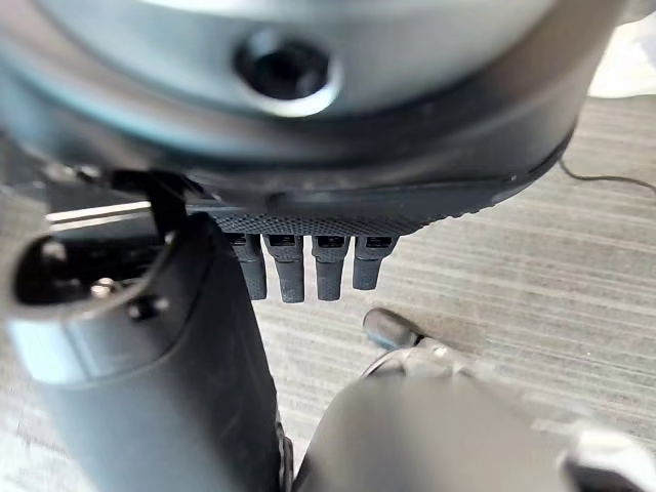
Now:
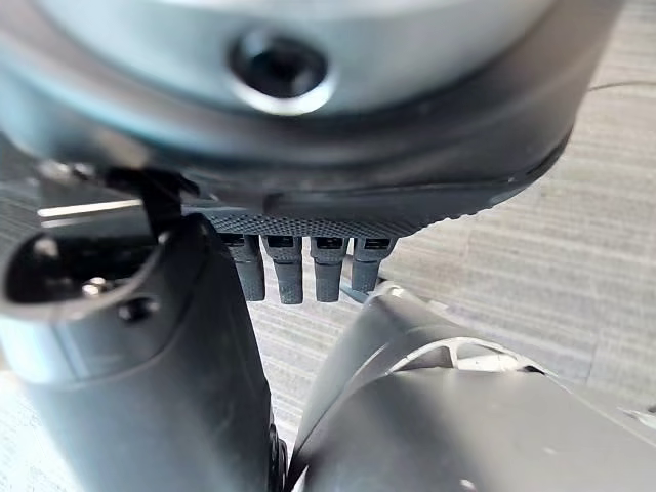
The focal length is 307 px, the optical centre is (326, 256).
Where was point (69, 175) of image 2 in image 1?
moved
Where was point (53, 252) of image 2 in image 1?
moved
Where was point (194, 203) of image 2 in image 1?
on the gripper
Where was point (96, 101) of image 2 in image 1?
moved
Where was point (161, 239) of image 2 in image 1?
on the gripper
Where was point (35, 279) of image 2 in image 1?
on the gripper
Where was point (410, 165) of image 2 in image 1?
on the gripper
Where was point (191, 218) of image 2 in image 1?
on the gripper
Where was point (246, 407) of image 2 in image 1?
on the gripper
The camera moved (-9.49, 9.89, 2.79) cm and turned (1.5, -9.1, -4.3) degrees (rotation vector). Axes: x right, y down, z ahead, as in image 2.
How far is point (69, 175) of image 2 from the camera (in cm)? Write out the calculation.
Match in image 1: it moved, so can't triangulate
Depth by eye ≈ 5.0 cm
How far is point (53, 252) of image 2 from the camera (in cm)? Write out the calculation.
Match in image 1: it moved, so can't triangulate
Depth by eye ≈ 4.8 cm
